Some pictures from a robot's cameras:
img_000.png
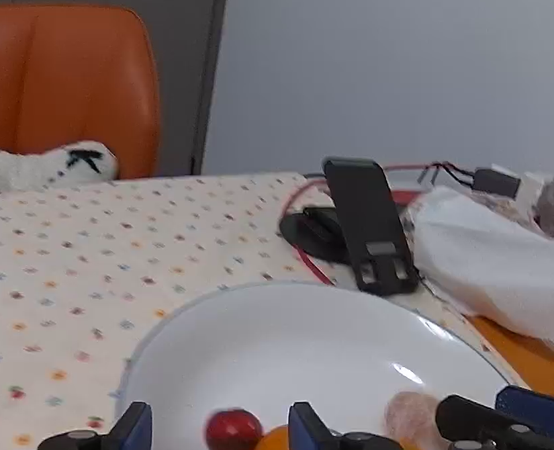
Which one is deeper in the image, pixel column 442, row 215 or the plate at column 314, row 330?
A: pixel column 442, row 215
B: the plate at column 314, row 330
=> A
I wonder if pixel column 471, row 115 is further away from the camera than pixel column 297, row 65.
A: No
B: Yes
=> A
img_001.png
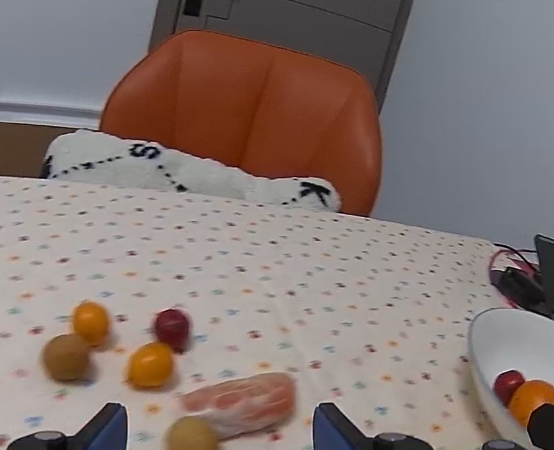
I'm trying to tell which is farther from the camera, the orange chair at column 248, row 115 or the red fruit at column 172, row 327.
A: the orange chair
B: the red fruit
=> A
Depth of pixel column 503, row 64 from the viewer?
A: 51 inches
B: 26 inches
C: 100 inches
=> A
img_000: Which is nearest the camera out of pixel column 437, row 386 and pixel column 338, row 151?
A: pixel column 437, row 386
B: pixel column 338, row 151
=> A
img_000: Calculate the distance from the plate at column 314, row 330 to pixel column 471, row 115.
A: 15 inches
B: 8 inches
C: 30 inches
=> C
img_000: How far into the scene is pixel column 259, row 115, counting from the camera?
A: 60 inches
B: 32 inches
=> A
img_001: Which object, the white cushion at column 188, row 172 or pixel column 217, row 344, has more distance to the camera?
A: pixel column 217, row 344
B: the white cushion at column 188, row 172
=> B
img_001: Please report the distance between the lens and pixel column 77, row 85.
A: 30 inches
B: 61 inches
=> B
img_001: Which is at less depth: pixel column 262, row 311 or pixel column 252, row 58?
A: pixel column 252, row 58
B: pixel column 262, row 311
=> B
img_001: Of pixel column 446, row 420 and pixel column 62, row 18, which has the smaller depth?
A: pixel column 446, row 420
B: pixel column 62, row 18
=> A
